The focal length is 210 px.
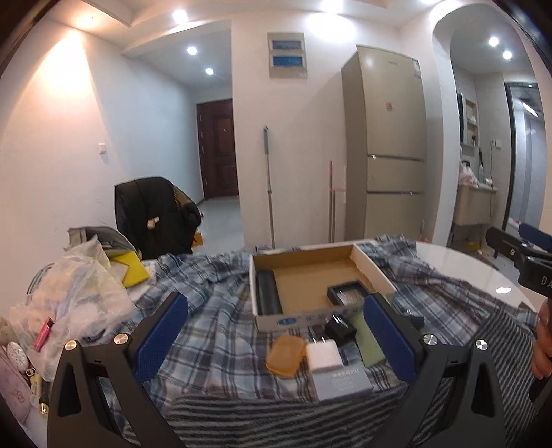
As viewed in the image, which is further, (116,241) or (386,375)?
(116,241)

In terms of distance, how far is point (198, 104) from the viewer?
12.316ft

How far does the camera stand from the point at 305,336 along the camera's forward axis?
11.32 inches

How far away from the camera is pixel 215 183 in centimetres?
438.2

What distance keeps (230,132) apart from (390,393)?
4.567 m

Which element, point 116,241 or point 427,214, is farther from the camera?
point 427,214

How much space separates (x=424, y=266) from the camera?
1.307 ft

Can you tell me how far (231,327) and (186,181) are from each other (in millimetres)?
3714

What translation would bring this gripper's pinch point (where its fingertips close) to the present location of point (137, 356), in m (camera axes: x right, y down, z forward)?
(-0.050, 0.011, -0.075)

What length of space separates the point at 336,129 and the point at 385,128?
539mm

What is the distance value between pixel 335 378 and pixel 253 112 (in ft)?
5.988

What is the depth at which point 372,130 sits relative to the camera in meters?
1.174

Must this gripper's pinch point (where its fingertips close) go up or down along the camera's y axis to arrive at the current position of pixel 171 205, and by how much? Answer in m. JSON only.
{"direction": "up", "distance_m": 0.229}

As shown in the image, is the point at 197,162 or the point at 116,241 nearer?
the point at 116,241

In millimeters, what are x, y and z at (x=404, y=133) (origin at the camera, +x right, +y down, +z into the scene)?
(896, -690, 1156)

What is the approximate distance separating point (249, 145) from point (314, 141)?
1.799 ft

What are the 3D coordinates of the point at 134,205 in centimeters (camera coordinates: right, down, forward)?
(-99.3, -19.1, 123.8)

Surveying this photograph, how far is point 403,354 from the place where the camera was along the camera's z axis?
6.1 cm

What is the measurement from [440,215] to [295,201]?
134.1 centimetres

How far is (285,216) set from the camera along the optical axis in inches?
74.31

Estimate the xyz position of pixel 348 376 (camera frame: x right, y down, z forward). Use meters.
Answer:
(0.086, 0.171, 0.198)

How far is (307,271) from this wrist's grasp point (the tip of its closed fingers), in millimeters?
336

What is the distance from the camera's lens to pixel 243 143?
5.469 feet

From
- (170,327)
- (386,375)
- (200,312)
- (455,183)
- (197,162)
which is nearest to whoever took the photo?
(170,327)

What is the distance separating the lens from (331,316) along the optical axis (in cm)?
30.4

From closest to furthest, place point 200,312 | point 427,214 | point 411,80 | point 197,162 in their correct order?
point 200,312 < point 411,80 < point 427,214 < point 197,162

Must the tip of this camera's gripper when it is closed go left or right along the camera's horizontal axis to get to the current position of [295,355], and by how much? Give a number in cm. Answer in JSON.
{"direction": "right", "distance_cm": 2.6}
